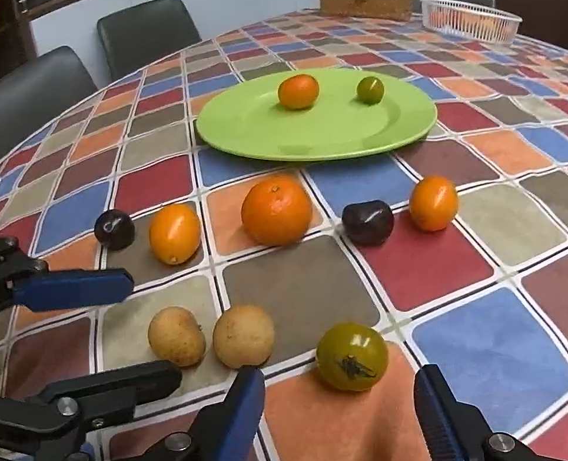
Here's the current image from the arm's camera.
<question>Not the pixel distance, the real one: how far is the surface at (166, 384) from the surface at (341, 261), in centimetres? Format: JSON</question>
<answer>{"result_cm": 11.4}</answer>
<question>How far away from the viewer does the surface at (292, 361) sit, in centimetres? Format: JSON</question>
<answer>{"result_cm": 15.7}</answer>
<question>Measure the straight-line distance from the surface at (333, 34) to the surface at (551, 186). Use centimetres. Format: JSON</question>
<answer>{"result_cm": 59.5}</answer>
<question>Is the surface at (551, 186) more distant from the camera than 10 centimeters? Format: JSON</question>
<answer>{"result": true}</answer>
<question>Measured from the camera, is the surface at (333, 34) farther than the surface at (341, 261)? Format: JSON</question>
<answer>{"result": true}</answer>
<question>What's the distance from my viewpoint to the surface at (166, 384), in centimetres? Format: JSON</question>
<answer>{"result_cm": 12.8}</answer>
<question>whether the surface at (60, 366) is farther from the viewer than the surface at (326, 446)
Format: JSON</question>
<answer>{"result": true}</answer>
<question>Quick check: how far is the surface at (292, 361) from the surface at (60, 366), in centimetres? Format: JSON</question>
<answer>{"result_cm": 13.3}</answer>
